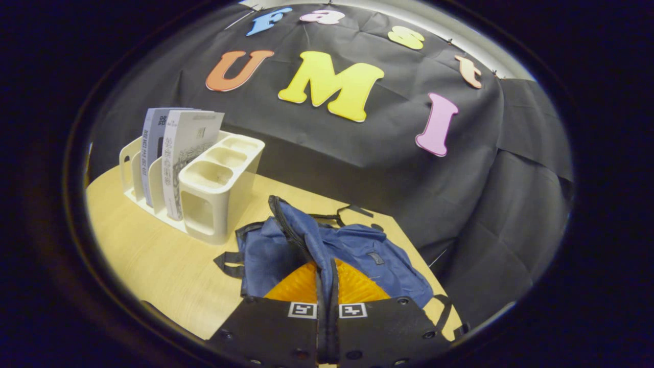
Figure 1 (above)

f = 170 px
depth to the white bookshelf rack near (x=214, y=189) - 8.6 inches
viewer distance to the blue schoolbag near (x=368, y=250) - 15.1 inches
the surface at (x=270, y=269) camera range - 9.6 inches
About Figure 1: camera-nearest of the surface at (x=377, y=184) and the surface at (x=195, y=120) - The surface at (x=195, y=120)
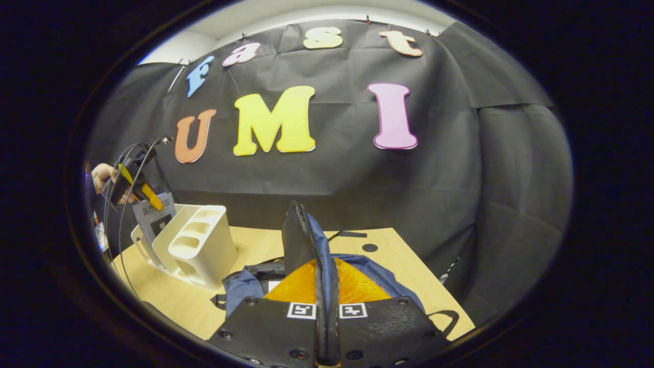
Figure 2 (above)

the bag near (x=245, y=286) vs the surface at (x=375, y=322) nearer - The surface at (x=375, y=322)
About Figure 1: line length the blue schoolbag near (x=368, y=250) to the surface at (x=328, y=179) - 15.0 inches
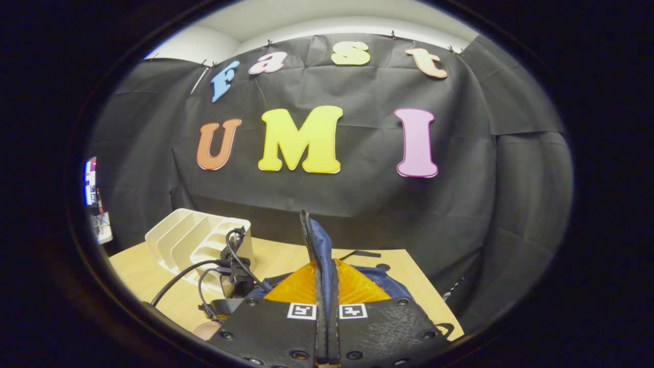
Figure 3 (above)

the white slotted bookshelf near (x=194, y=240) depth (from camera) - 14.6 inches
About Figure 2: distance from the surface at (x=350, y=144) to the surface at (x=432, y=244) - 24.5 inches
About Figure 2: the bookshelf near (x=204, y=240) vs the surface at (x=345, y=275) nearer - The surface at (x=345, y=275)
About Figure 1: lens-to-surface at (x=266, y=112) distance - 22.4 inches
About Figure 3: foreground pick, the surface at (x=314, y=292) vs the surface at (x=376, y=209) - The surface at (x=314, y=292)
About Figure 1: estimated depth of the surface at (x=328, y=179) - 26.5 inches
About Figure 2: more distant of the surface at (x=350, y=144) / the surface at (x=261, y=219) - The surface at (x=261, y=219)
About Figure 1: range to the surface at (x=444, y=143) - 20.7 inches
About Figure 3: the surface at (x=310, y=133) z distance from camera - 24.7 inches
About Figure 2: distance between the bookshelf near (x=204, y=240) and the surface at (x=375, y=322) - 15.2 inches
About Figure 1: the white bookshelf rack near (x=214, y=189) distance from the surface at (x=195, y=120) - 6.9 inches
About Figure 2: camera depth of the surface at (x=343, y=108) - 21.2 inches
